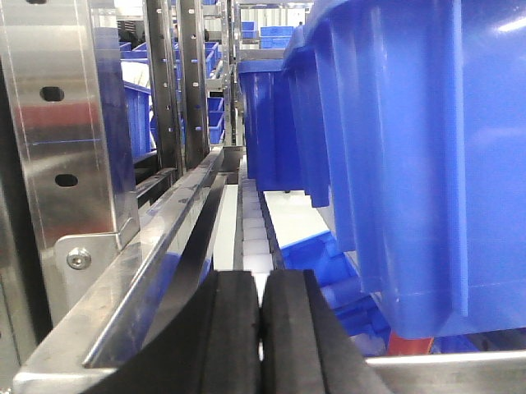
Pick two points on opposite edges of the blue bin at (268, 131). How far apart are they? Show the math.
True size ≈ 17.2 cm
Endpoints: (259, 61), (277, 189)
Size in the image = √((277 − 259)² + (189 − 61)²) = 129 px
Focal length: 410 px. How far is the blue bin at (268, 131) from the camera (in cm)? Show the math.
Depth = focal length × true size / size in the image = 410 × 17.2 / 129 = 54.7 cm
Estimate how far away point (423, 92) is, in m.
0.177
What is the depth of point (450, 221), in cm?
18.5
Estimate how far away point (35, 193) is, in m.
0.249
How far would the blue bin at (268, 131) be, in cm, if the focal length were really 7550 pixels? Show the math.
Depth = focal length × true size / size in the image = 7550 × 17.2 / 129 = 1006.7 cm
